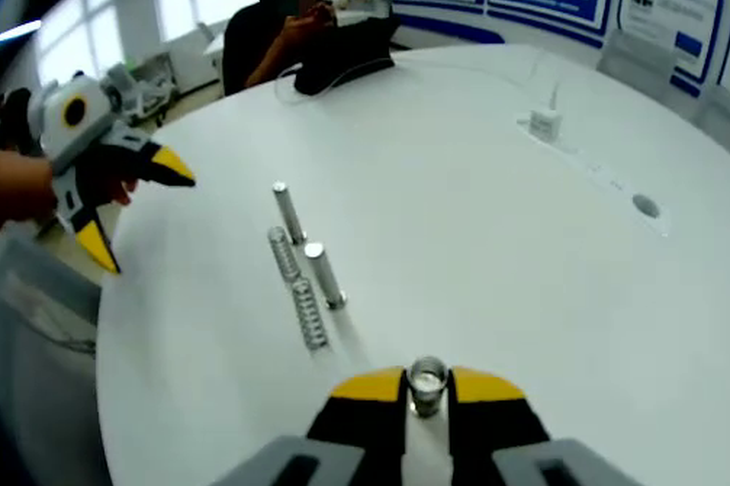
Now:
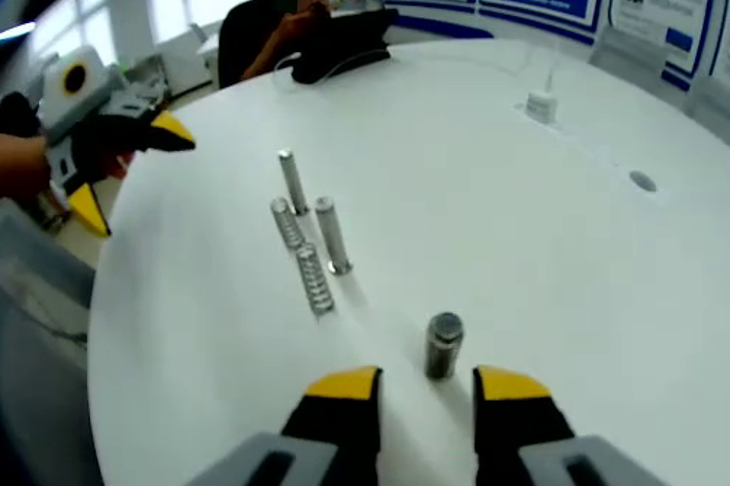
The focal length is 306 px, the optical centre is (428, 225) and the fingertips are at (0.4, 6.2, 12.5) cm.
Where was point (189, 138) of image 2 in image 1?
[188, 176]
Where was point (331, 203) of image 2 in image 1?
[322, 249]
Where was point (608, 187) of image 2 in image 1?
[611, 213]
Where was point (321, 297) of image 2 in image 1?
[315, 332]
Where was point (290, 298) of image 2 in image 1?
[287, 331]
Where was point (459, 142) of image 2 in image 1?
[460, 165]
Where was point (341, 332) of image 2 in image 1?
[335, 368]
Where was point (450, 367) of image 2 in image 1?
[435, 407]
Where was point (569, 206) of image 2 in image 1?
[569, 236]
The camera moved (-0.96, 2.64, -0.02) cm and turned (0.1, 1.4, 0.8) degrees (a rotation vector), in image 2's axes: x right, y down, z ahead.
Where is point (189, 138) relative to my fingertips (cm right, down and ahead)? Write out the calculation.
In image 1: (188, 176)
Lens distortion: too large to triangulate
Depth by eye ≈ 16.5 cm
Right of the camera ≈ -17.4 cm
Down from the camera ≈ -6.3 cm
From the fingertips = (right, down, depth) − fingertips = (-17.4, -6.3, 16.5) − (0.4, 6.2, 12.5) = (-17.8, -12.5, 4.0) cm
Is that point where the fingertips would close? no
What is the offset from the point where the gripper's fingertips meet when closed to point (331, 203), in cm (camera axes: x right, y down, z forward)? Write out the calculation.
In image 1: (322, 249)
Lens distortion: small
Corrected for the turn = (322, 249) rotated by (-0.1, -1.4, -0.8) degrees = (314, 251)
Disparity in y = 251 − 203 = 48 px
Pixels from centre = 251 − 225 = 26 px
Depth = (focal length × move down − pixels from centre × move ahead) / disparity = (306 × 2.64 − 26 × (-0.02)) / 48 = (807.84 − (-0.52)) / 48 = 808.36 / 48 = 16.8 cm
Right of the camera ≈ -5.6 cm
Down from the camera ≈ -1.3 cm
From the fingertips = (right, down, depth) − fingertips = (-5.6, -1.3, 16.8) − (0.4, 6.2, 12.5) = (-6.0, -7.5, 4.3) cm
Is that point where the fingertips would close? no
